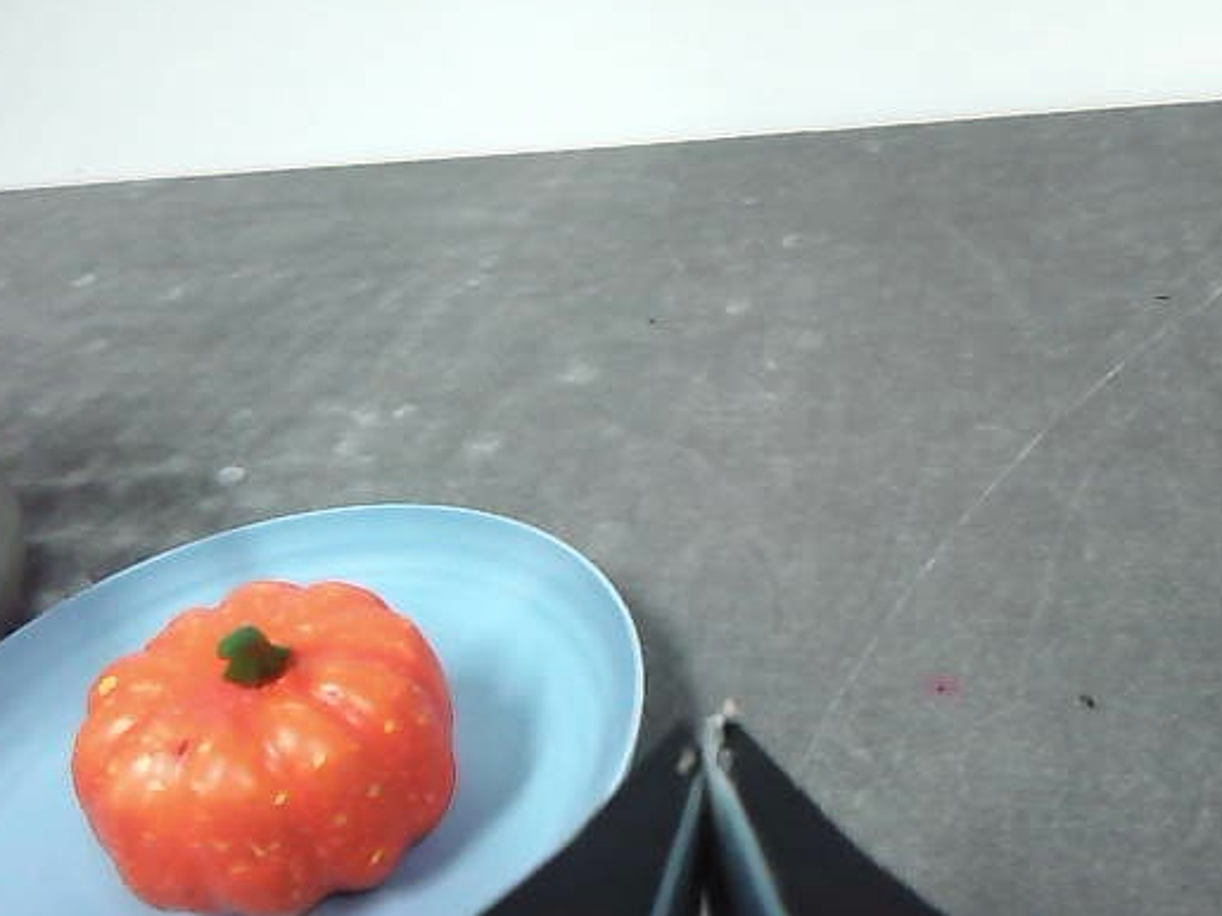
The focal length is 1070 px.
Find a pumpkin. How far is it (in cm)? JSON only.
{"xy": [264, 762], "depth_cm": 22.2}
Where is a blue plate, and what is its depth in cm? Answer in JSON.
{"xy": [532, 632], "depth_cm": 31.9}
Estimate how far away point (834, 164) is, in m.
0.66
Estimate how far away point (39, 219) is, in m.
0.77
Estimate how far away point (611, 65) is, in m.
0.72
